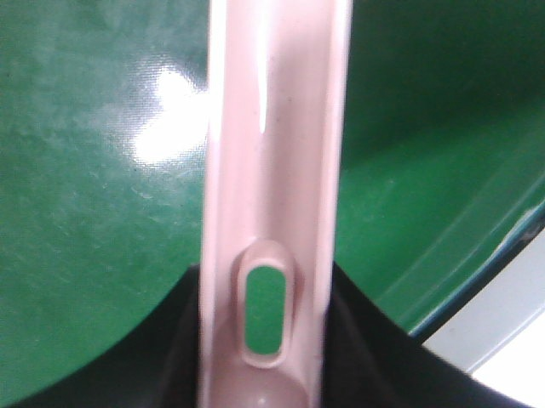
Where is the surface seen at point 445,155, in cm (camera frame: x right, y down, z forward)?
(7.9, -1.3, 18.1)

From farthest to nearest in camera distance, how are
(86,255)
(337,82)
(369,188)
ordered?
(86,255)
(369,188)
(337,82)

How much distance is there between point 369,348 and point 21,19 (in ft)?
0.589

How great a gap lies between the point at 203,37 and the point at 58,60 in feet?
0.208

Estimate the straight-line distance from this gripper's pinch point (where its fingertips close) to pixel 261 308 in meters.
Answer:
0.110

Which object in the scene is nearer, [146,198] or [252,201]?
[252,201]

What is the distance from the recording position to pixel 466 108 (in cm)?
17.1

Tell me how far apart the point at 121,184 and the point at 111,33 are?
6.8 cm

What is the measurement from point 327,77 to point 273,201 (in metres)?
0.036

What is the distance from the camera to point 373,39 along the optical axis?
0.163 m

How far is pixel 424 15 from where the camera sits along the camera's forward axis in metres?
0.159

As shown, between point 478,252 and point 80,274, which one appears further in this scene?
point 80,274

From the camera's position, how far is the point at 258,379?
0.347 ft

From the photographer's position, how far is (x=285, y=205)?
0.115 m

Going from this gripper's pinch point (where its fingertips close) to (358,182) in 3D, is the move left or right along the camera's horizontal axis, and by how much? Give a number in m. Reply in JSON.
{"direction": "right", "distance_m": 0.044}

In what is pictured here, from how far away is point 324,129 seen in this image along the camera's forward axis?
11.0cm

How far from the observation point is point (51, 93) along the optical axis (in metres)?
0.185

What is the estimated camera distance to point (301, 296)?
0.094 metres

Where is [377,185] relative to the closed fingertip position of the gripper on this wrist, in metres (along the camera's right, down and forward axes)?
(0.053, -0.030, 0.070)

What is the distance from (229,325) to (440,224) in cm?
14.4

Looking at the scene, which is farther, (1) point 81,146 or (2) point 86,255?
(2) point 86,255

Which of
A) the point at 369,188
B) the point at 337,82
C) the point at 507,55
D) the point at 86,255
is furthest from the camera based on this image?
the point at 86,255

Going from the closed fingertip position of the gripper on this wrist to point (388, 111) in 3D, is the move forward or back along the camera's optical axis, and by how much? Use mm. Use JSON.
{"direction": "forward", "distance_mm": 55}

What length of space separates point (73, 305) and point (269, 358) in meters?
0.171

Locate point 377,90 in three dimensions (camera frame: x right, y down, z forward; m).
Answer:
(0.048, -0.039, 0.172)

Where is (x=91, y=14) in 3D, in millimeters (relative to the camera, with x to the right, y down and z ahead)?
(-67, -68, 169)

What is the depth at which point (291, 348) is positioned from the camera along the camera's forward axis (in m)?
0.075
